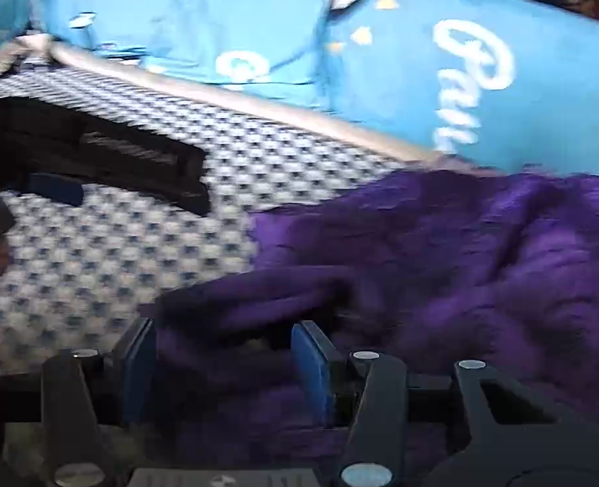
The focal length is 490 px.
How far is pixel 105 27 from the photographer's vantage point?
2.371 ft

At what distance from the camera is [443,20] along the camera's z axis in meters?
0.432

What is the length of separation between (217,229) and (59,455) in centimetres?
34.3

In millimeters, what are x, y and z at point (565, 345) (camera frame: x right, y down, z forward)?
(131, 50, 209)

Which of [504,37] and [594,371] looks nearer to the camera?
[594,371]

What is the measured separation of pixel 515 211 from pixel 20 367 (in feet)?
1.073

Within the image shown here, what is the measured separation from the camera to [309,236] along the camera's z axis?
0.324m

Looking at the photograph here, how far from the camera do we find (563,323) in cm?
21.3

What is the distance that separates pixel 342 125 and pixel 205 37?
24.7cm

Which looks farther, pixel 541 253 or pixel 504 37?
pixel 504 37

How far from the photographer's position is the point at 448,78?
44.4 cm

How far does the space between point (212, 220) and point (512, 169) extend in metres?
0.283

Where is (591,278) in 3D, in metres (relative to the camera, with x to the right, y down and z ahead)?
(0.151, 0.019, 0.218)

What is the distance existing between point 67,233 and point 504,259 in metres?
0.348

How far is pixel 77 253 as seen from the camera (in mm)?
375

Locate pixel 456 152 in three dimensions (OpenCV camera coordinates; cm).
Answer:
(15.7, -8.7, 46.3)

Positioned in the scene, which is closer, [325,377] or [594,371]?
[325,377]

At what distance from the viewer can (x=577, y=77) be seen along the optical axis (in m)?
0.372

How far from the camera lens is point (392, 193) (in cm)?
38.9

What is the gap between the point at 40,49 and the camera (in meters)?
0.755

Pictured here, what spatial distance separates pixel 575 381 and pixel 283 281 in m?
0.154

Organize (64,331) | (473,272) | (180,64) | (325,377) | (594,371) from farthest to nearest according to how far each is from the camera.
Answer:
1. (180,64)
2. (64,331)
3. (473,272)
4. (594,371)
5. (325,377)

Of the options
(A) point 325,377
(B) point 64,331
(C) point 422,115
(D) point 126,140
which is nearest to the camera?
(A) point 325,377
